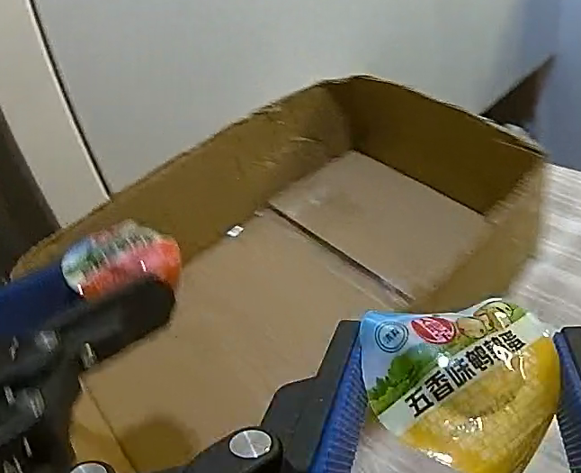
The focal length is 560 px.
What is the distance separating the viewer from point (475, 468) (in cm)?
9.4

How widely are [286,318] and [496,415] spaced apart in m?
0.21

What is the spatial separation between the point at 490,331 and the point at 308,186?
26.9 cm

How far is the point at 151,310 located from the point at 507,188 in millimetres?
200

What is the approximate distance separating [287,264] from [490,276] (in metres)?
0.12

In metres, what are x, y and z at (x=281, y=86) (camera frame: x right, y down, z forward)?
(-0.009, -0.113, 0.415)

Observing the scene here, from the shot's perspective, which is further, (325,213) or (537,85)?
(537,85)

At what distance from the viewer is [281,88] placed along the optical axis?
1.366ft

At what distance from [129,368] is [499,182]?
230 mm

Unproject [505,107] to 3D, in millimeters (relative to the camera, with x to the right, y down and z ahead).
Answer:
(310, -190, 758)

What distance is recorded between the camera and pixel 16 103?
0.920ft

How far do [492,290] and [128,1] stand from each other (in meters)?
0.26

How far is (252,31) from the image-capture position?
0.38 meters

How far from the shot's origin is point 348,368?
103 mm

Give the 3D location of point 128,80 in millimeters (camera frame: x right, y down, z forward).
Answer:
(-106, -93, 330)

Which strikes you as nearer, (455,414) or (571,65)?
(455,414)

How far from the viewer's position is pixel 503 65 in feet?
2.04

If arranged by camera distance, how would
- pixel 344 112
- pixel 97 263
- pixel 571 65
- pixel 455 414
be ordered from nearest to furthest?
pixel 455 414 → pixel 97 263 → pixel 344 112 → pixel 571 65

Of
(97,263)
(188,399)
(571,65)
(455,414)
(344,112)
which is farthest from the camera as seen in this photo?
(571,65)

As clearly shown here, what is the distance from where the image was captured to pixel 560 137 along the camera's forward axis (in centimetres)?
77.8

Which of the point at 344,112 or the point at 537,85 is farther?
the point at 537,85

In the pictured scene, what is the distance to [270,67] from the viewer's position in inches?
15.75

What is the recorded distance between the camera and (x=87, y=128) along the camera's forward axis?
1.071 feet
